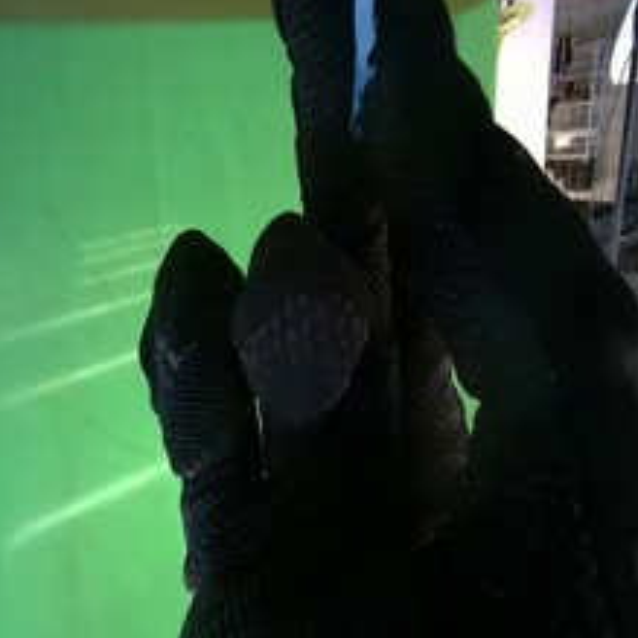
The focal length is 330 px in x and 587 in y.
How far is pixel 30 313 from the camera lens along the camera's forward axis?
59.9cm

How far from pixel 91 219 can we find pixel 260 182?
1.064ft

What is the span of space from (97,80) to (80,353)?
29.2 centimetres

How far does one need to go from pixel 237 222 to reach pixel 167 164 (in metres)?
0.148

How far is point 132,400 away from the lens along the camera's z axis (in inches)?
26.89

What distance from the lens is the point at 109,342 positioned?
65.3 cm

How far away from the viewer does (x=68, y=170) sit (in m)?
0.595

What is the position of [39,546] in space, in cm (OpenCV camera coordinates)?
(-54.9, 25.1, 64.5)

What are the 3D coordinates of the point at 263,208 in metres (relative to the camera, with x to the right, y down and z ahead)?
(-0.123, -0.138, 0.729)

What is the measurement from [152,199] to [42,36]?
0.707ft

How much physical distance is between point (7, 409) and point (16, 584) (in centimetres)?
19.8

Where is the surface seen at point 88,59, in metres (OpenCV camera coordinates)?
(-0.407, -0.258, 0.576)

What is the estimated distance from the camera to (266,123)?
706 millimetres

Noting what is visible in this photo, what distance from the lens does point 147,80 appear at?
0.615 meters

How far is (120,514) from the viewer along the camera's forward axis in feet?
2.310

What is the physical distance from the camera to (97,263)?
2.066 feet

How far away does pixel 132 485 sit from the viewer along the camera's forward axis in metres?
0.707

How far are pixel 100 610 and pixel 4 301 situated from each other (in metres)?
0.402
